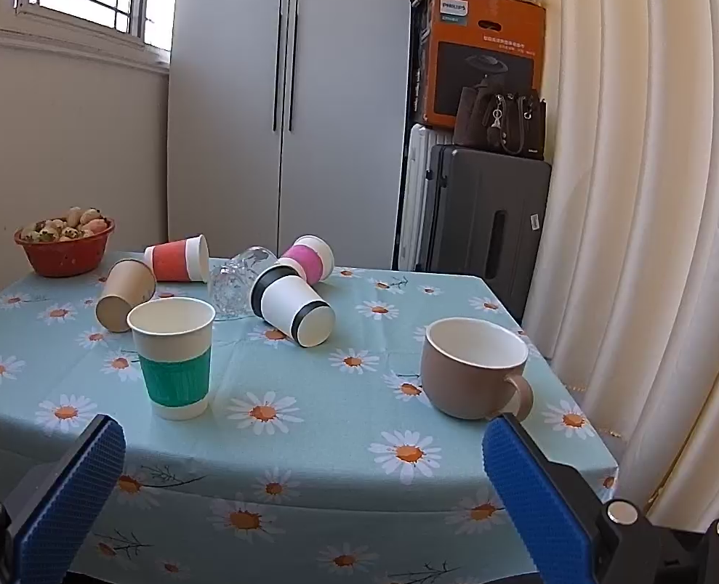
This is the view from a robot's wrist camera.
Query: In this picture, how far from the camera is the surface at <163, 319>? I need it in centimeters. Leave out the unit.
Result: 35.1
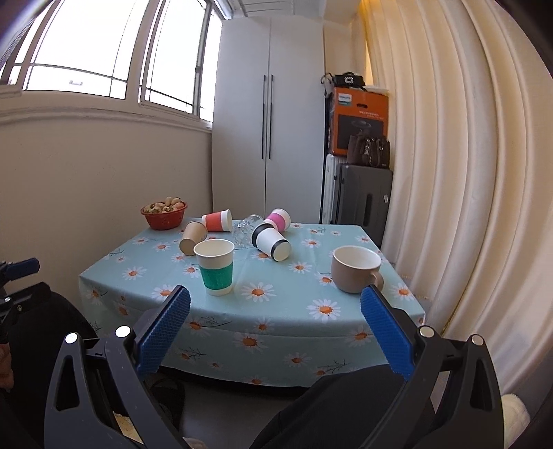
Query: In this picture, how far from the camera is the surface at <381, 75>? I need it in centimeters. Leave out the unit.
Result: 127.0
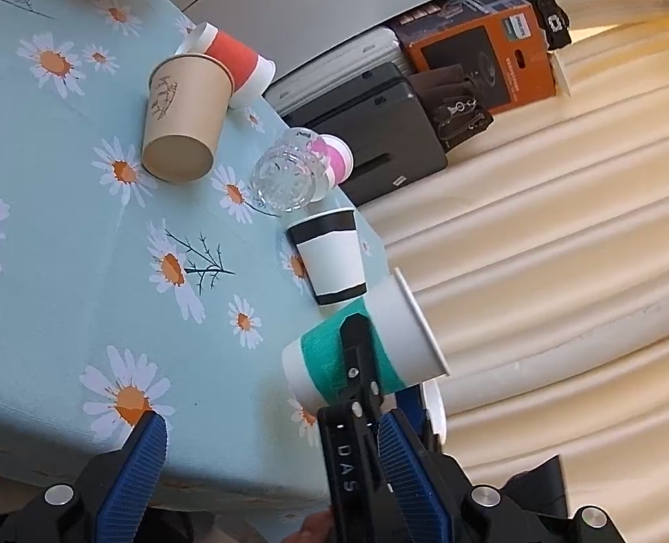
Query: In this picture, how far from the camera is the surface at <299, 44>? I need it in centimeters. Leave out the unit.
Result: 148.0
